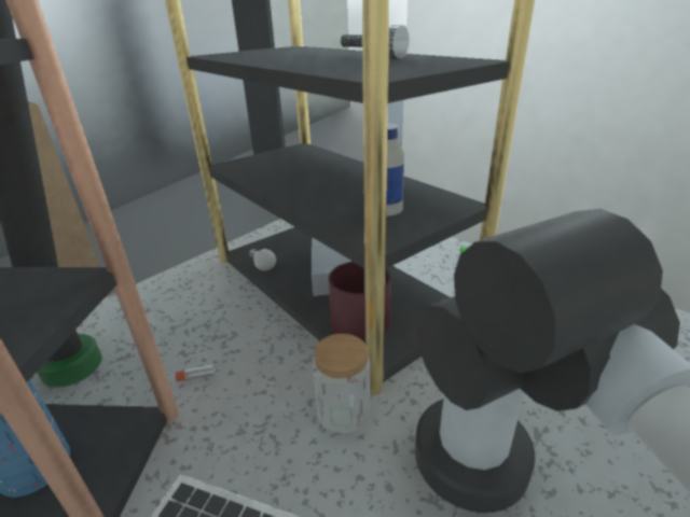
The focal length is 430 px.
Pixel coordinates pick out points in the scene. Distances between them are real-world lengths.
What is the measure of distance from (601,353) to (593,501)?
230 mm

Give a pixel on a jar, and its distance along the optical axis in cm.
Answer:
(342, 382), 45.2 cm

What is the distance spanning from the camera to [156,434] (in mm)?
496

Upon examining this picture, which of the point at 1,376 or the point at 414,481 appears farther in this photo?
the point at 414,481

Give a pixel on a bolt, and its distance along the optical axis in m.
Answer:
(396,41), 0.513 m

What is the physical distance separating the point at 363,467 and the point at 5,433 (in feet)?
1.130

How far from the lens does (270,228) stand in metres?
0.970

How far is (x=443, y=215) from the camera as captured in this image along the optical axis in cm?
54.6

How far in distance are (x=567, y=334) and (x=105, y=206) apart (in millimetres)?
384

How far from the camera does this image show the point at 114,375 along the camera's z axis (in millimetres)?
591

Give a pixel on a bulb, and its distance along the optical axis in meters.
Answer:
[263,259], 0.757 meters

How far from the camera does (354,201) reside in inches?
23.42

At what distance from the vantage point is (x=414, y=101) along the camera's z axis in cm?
123.4

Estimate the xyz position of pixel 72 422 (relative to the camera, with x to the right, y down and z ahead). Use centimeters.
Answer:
(-32.4, 19.6, 50.7)

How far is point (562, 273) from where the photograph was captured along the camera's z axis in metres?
0.252

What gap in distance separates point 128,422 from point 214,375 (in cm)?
11.6

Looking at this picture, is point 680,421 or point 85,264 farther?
point 85,264

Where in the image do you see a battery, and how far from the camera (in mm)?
(194, 373), 573 mm

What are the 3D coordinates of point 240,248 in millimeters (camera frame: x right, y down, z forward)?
(-210, -21, 858)

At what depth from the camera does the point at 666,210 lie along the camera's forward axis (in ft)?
3.059

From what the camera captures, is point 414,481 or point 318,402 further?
point 318,402
